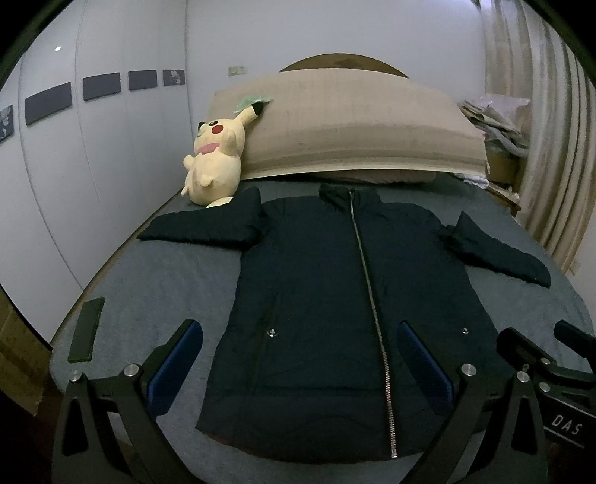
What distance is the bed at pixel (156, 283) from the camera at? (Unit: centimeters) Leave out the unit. 39.1
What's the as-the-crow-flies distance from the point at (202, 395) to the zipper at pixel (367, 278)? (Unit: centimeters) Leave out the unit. 32.5
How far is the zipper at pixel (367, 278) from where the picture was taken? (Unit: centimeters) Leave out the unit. 39.5
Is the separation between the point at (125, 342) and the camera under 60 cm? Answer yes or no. Yes.
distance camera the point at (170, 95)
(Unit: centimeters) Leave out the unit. 116.8
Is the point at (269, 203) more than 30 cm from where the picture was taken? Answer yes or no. Yes.
